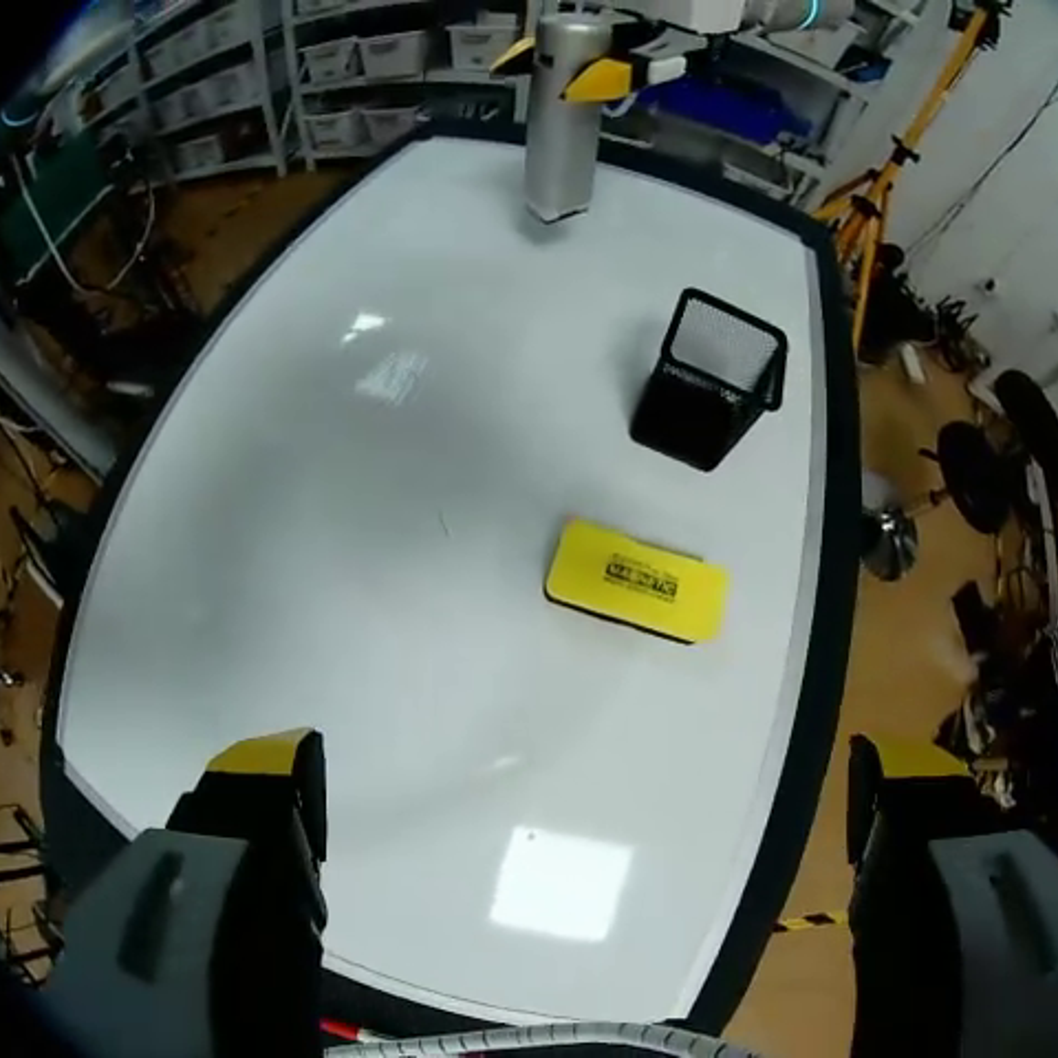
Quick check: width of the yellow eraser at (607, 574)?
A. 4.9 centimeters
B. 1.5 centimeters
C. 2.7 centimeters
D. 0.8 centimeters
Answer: A
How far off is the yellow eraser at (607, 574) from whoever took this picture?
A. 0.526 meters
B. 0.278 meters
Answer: B
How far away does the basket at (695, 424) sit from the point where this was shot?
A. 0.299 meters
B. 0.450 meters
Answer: A
